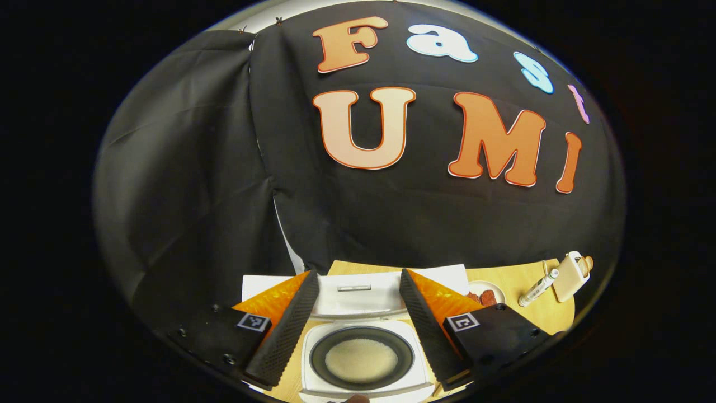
How far does the camera sit from the lid at (x=358, y=294)? No need to be exact. Say it as you would aloud. Answer: Fourteen centimetres
How far does the camera sit from pixel (x=277, y=249)? No need to be exact. Say it as you would aloud. Answer: Eighty-two centimetres
How far does the camera sit from pixel (x=452, y=144)? No need to be exact. Say it as you would aloud. Answer: Forty-six centimetres
How far does the camera sit from pixel (x=394, y=193)? No need to be exact. Say it as you would aloud. Answer: Sixty-two centimetres
